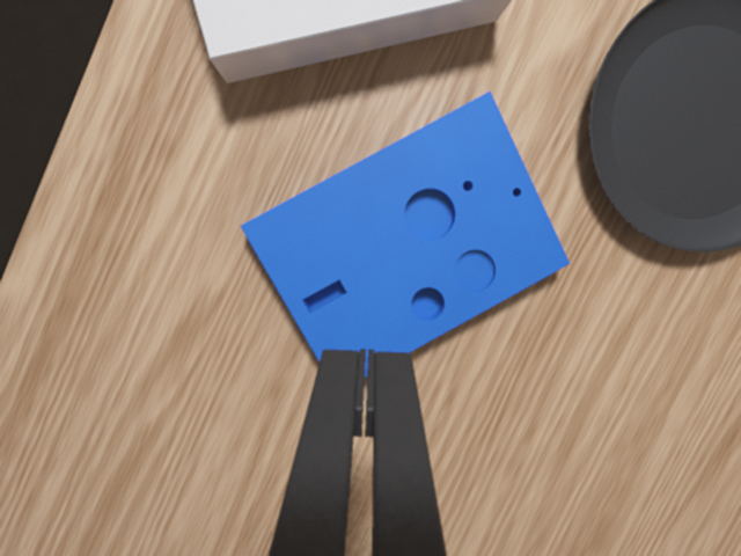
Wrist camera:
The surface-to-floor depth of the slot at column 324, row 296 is 10 mm.
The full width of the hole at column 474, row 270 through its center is 26 mm.
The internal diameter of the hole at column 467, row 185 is 6 mm.
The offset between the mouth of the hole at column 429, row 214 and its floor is 6 mm.
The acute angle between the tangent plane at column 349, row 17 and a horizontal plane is 0°.
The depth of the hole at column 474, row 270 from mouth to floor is 3 mm.
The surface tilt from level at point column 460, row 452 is 0°.
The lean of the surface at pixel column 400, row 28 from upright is 0°.
